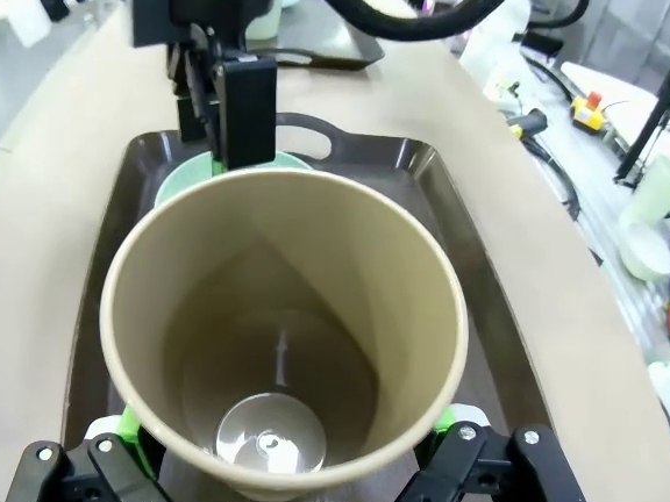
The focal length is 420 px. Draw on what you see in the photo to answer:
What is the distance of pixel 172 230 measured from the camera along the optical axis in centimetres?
11.6

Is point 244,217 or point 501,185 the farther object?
point 501,185

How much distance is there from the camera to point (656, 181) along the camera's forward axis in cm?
57.0

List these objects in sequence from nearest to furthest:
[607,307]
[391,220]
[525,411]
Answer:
[391,220]
[525,411]
[607,307]

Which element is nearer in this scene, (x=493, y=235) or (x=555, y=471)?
(x=555, y=471)

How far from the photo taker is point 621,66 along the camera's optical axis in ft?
8.876

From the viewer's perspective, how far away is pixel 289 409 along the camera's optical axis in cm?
18.7

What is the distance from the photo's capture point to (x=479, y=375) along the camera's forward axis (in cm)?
27.2

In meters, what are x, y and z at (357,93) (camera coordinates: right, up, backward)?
(0.029, 0.195, -0.499)

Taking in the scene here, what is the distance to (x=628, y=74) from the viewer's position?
8.789ft

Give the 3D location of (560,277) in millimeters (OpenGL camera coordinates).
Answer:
(210, -24, -355)

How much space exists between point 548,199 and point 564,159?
1.476 ft

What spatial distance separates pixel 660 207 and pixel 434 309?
72.7cm

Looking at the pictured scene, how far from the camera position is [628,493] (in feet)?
0.740

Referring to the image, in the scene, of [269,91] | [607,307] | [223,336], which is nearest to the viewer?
[223,336]

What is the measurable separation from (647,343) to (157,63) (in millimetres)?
803

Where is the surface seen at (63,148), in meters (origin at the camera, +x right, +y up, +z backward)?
(-0.274, 0.105, -0.357)

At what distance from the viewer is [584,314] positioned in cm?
33.1

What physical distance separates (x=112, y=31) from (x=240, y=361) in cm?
62.9

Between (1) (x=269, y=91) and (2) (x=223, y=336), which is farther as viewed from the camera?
(1) (x=269, y=91)

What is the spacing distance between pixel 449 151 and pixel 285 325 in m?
0.346

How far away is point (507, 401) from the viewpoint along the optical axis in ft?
0.840

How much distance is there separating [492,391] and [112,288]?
0.254 meters
